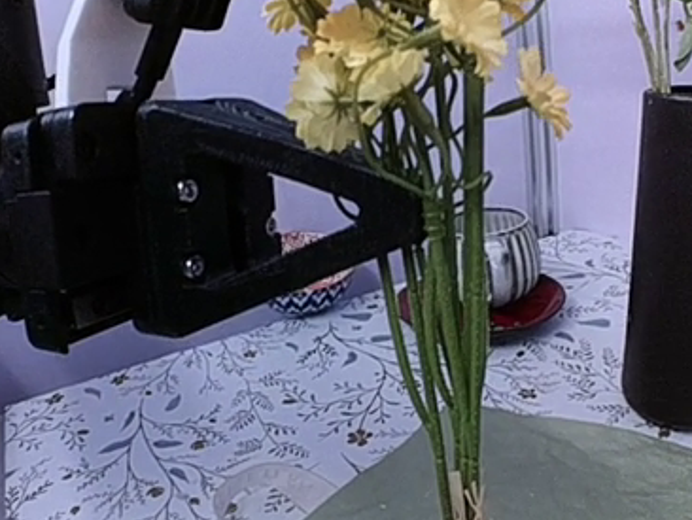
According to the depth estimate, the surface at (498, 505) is 32.9 centimetres from the camera.
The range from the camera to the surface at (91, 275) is 16.5 centimetres.
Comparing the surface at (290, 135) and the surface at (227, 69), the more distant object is the surface at (227, 69).
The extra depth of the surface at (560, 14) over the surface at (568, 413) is 32.2 centimetres.
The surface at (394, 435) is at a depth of 42.4 centimetres.
